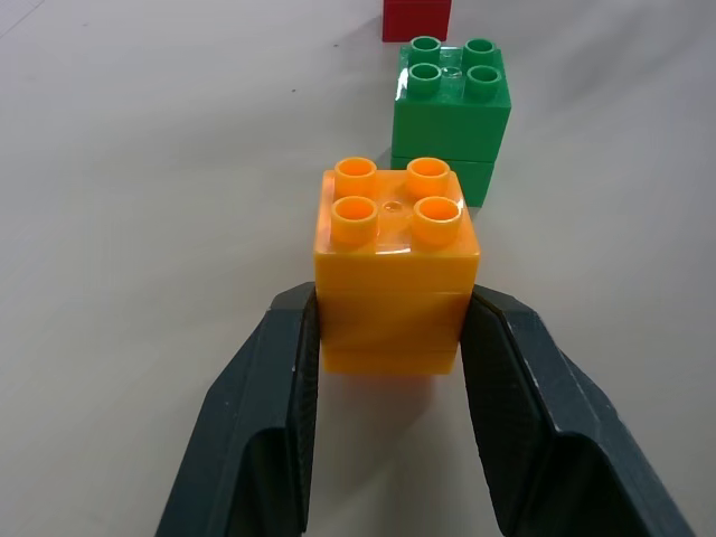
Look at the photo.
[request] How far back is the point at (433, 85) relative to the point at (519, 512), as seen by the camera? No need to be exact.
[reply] 0.05 m
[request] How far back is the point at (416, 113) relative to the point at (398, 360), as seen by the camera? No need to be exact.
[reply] 0.02 m
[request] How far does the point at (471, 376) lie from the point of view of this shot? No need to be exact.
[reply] 0.09 m
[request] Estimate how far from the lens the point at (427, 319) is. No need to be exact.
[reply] 0.09 m
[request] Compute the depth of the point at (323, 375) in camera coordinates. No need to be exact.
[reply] 0.10 m
